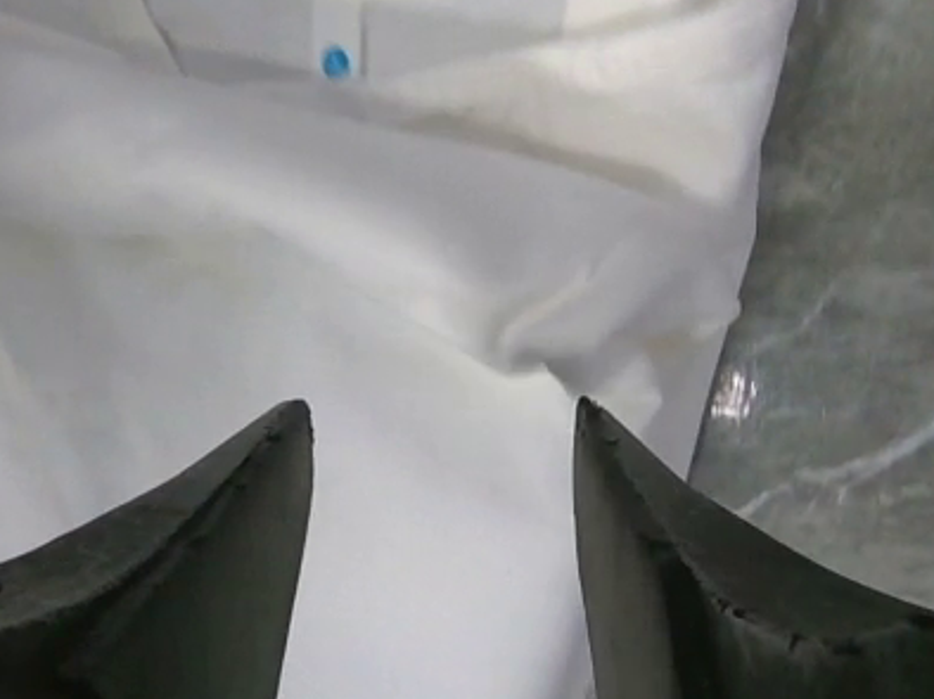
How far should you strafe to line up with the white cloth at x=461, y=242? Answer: 3 millimetres right
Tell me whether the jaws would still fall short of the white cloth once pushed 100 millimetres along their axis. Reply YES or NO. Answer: NO
